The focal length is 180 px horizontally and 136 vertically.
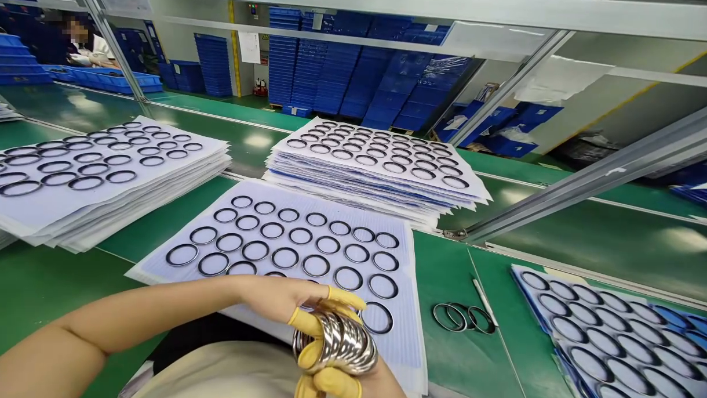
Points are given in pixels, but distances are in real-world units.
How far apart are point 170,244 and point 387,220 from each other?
525mm

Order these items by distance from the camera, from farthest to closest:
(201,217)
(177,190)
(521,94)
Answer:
1. (521,94)
2. (177,190)
3. (201,217)

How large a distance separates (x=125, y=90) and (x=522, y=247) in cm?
246.2

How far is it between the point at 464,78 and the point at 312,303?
489.3 centimetres

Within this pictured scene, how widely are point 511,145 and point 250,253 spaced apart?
493.6 cm

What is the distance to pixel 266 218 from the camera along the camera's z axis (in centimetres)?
41.1

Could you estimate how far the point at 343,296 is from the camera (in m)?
0.217

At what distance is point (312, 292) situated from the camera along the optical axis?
0.658ft

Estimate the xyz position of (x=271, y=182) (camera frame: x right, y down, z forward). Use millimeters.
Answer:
(-239, -65, 498)

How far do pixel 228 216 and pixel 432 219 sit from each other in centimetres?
55.8

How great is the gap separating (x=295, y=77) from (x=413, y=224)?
14.139 feet

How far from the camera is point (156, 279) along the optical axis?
23.6cm

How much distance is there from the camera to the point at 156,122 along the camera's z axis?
0.484m

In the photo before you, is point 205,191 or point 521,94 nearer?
point 205,191

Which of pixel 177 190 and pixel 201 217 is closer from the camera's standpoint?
pixel 201 217

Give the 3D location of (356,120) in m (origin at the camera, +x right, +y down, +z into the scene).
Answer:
(0.023, -2.107, 3.848)

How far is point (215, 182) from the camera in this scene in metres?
0.556

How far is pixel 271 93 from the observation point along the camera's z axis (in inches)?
119.78

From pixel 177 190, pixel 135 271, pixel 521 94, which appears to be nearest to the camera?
pixel 135 271

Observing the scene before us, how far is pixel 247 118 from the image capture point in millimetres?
1157

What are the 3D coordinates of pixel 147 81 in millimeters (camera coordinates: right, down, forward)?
(-1501, -1181, 963)

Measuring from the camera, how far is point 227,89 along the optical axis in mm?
3442

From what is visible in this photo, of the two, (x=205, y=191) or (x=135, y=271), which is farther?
(x=205, y=191)
